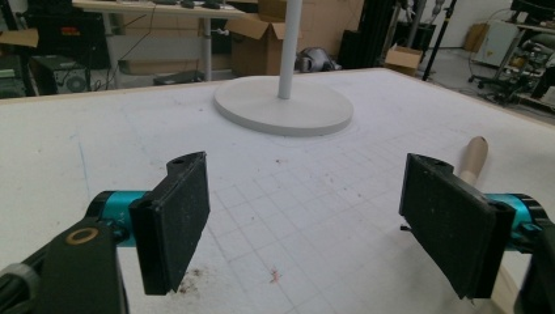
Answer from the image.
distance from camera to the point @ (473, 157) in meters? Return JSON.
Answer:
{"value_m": 0.322}
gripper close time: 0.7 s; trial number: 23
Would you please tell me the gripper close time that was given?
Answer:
0.7 s
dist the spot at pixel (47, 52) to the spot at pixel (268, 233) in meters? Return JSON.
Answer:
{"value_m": 2.729}
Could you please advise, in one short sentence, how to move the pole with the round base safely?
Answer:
Hold the pole steady and support its round base so that it doesn't tip over.
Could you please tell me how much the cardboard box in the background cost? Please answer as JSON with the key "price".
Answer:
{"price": "cannot tell from the photo"}
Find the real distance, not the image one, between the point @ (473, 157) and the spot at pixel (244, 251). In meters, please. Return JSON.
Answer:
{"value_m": 0.283}
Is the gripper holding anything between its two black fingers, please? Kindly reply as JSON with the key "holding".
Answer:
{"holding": "no"}
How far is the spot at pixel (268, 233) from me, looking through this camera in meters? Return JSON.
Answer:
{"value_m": 0.215}
